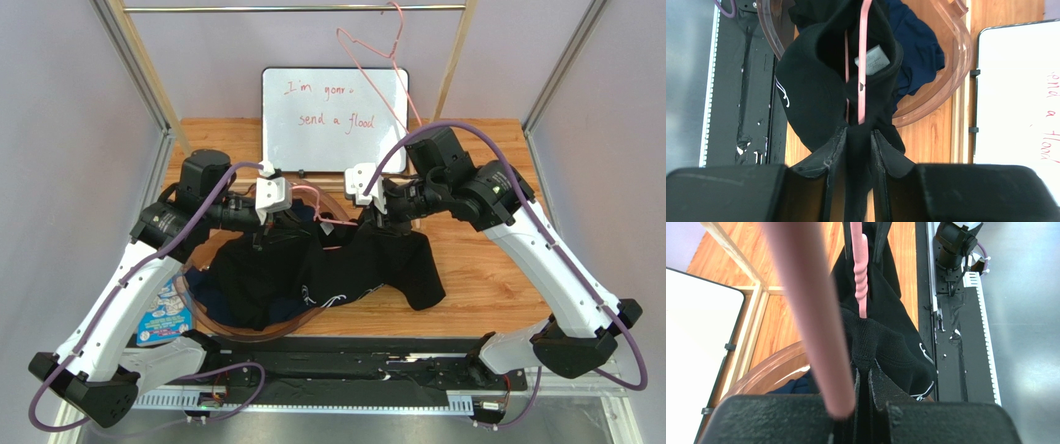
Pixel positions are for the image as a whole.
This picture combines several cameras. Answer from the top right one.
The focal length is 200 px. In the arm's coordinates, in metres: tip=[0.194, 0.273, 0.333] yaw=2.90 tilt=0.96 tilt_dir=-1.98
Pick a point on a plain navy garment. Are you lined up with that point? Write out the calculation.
Plain navy garment: at (915, 46)
Spot straight below the gripper: (859, 133)
Error right in the image ≈ 0.197 m
Error up in the image ≈ 0.184 m
Image right, in the arm's axes = (cos(yaw), sin(yaw)) = (cos(2.90), sin(2.90)) = (-0.971, 0.239)
Image up, in the arm's axes = (-sin(yaw), cos(yaw)) = (-0.239, -0.971)
Move = error right · image right + error up · image up = 0.197 · (-0.971, 0.239) + 0.184 · (-0.239, -0.971) = (-0.235, -0.132) m
Target = tip + move = (0.194, 0.273) + (-0.235, -0.132) = (-0.041, 0.141) m
Distance to move = √((-0.235)² + (-0.132)²) = 0.270 m
Lined up (within 0.02 m)? 0.270 ≥ 0.02, so no
